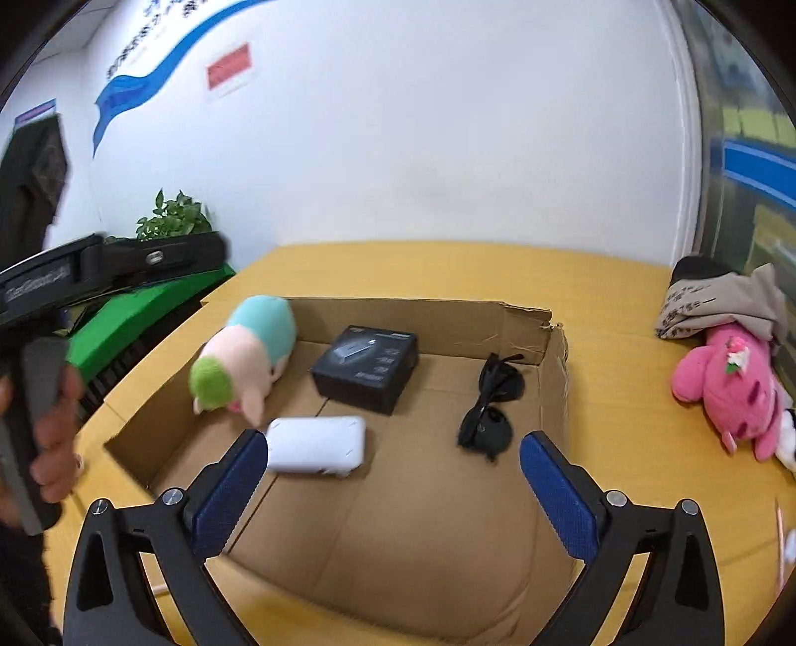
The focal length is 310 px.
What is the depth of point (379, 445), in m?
0.342
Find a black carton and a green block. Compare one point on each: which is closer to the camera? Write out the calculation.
Black carton: at (365, 367), depth ≈ 38.9 cm
Green block: at (144, 314), depth ≈ 83.0 cm
Compare the depths: 38.9 < 83.0
Answer: black carton
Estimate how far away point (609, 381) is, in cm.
37.4
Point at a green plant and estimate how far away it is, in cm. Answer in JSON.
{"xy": [171, 219], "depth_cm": 93.7}
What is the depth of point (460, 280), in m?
0.666
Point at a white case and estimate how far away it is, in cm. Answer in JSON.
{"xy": [316, 445], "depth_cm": 31.9}
